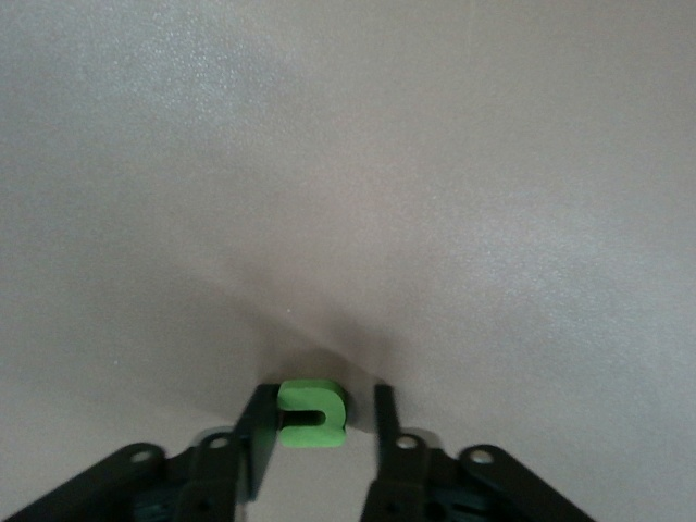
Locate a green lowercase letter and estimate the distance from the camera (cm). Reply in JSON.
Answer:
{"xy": [313, 410], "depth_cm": 15.3}

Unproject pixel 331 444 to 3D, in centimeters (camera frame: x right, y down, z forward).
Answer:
(-0.7, 6.4, 15.0)

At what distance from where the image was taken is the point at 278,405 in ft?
0.493

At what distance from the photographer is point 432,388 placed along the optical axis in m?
0.155

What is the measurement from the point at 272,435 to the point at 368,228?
0.082 m

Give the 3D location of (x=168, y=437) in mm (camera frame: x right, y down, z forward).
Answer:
(-69, 65, 157)

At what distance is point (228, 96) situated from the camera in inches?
5.40

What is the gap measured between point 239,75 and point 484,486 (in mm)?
138

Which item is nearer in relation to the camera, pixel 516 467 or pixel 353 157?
pixel 516 467

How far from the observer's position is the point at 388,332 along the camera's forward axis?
151mm

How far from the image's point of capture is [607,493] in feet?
0.536

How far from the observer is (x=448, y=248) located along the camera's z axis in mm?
146

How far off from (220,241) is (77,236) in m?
0.049

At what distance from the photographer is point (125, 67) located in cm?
13.5

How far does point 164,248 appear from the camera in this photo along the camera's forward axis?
14.5cm

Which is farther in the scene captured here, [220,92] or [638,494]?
[638,494]

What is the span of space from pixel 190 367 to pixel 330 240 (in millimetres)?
69

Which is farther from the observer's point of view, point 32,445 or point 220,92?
point 32,445
